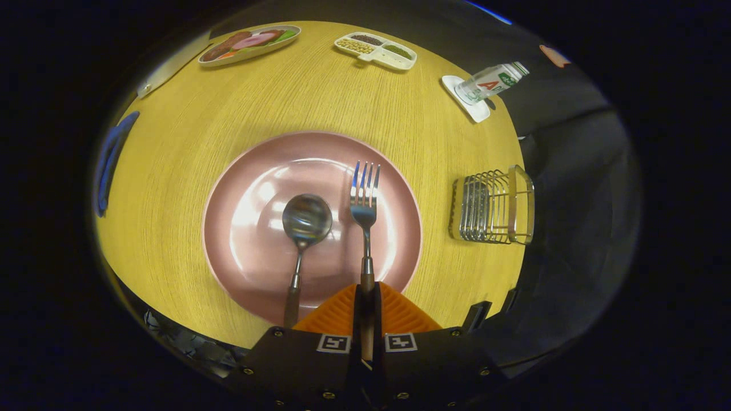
Q: Length of the straight line joining the fork located at (364, 205) and point (234, 287)?
A: 0.08 metres B: 0.15 metres
A: B
Q: If you stretched a string from the plate located at (228, 188) straight to point (393, 231), how long would it be?
A: 0.10 metres B: 0.17 metres C: 0.07 metres D: 0.04 metres
A: B
Q: From this vantage point, how far off is point (404, 179)?
A: 0.26 metres B: 0.18 metres C: 0.36 metres
A: B
Q: From the camera, how far is the fork located at (364, 205)?
A: 0.08 metres B: 0.16 metres C: 0.03 metres
A: B
Q: What's the depth of point (234, 287) in this frame?
A: 0.31 metres B: 0.12 metres C: 0.19 metres D: 0.08 metres
A: B
